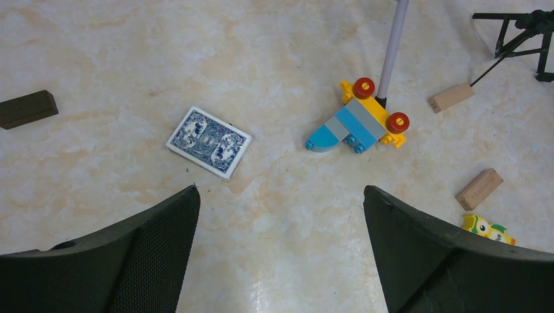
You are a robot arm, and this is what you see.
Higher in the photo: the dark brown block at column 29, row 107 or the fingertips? the dark brown block at column 29, row 107
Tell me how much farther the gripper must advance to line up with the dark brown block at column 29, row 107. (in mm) 186 mm
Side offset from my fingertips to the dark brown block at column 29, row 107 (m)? left 0.311 m
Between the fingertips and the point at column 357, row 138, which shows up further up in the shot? the point at column 357, row 138
